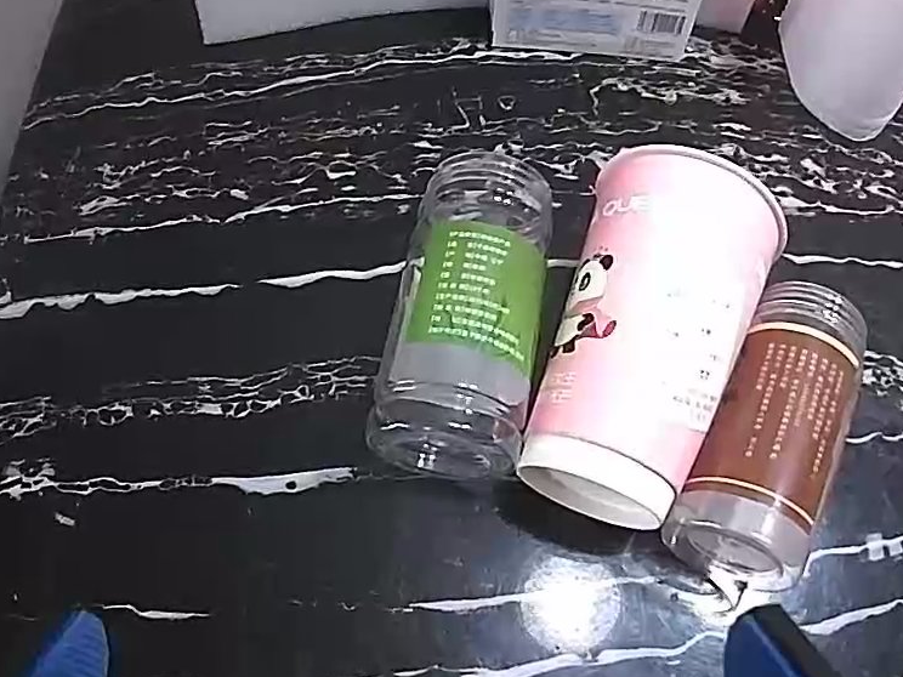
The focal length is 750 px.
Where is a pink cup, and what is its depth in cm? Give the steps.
Position in the image: (685, 240)
Opposite edges: (568, 301), (730, 367)
Size in the image = √((730 - 568)² + (367 - 301)²) = 175 px
True size ≈ 6.7 cm
Depth = focal length × true size / size in the image = 750 × 6.7 / 175 = 28.7 cm
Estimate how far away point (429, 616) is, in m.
0.288
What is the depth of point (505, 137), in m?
0.387
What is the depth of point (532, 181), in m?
0.310
